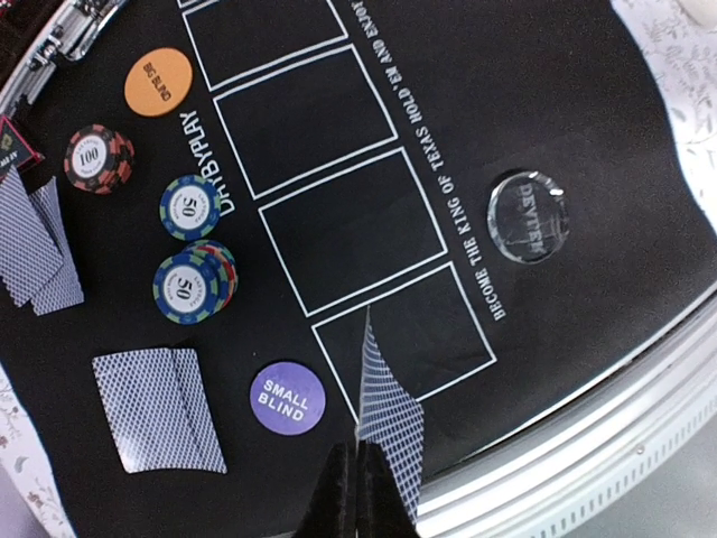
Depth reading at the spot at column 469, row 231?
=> Approximately 23.4 centimeters.
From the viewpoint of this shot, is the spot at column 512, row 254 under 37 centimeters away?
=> Yes.
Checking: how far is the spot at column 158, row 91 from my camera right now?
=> Approximately 20.7 centimeters.
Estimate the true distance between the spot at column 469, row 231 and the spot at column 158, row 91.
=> Approximately 22.0 centimeters.
